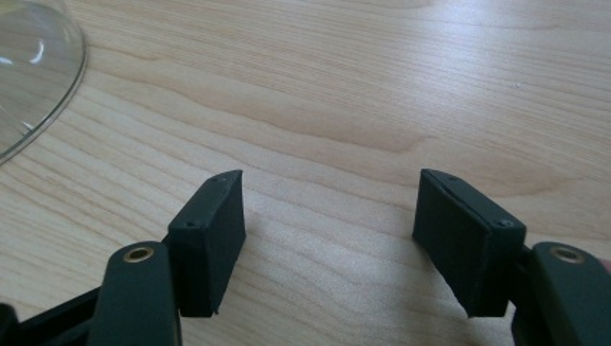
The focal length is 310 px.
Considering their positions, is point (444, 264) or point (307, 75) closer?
point (444, 264)

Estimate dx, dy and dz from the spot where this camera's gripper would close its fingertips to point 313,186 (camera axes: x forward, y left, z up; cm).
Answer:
(0.5, 0.6, 0.3)

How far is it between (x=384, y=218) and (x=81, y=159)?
0.121m

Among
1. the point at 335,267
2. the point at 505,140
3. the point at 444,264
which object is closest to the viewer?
the point at 444,264

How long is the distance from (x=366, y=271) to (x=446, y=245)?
3.1 cm

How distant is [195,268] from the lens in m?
0.066

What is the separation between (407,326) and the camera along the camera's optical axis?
0.302 ft

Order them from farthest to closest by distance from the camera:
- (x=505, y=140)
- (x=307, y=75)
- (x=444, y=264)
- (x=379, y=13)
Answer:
(x=379, y=13) > (x=307, y=75) > (x=505, y=140) > (x=444, y=264)

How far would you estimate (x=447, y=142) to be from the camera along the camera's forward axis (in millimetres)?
127

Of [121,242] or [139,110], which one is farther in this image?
[139,110]

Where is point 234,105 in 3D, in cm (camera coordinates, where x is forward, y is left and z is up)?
(13.8, 3.1, 3.0)

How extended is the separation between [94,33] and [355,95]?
0.146m

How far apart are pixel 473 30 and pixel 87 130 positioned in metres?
0.193

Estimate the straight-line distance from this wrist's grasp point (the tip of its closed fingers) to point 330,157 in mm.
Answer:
18

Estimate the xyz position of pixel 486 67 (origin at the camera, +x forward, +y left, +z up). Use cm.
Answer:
(14.9, -8.8, 5.1)

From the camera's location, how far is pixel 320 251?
0.104 meters

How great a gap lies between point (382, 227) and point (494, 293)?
45 mm

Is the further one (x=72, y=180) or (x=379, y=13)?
(x=379, y=13)

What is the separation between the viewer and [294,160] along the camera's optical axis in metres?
0.123

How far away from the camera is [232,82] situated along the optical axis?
5.75 inches

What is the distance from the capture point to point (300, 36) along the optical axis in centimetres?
16.3

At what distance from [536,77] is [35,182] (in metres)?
0.220

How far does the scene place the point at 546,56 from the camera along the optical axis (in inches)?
5.98

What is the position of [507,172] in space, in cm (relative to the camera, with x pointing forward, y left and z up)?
(11.9, -7.8, 0.1)

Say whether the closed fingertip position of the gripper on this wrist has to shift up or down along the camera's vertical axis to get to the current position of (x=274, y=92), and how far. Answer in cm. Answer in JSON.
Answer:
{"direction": "up", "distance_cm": 4.5}

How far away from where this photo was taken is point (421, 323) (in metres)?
0.092

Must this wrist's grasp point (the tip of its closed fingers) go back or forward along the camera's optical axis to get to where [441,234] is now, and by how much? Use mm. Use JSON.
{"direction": "back", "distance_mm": 33}
